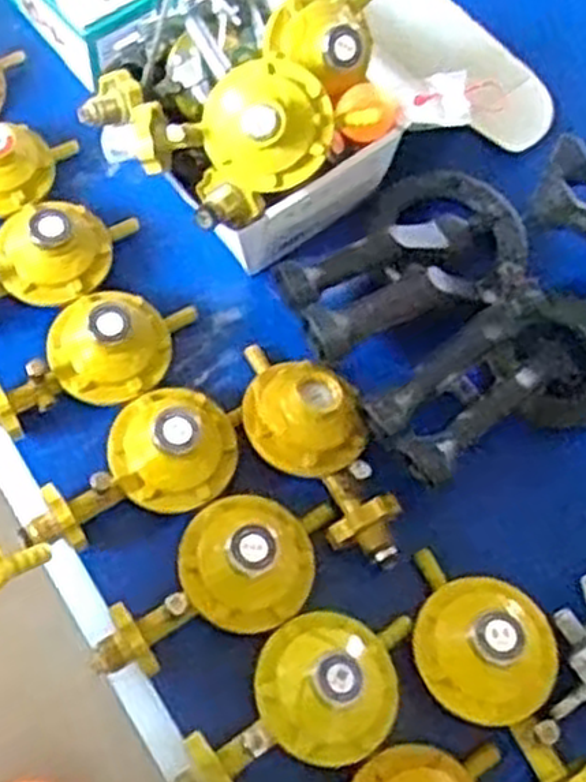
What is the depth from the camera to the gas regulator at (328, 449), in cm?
65.1
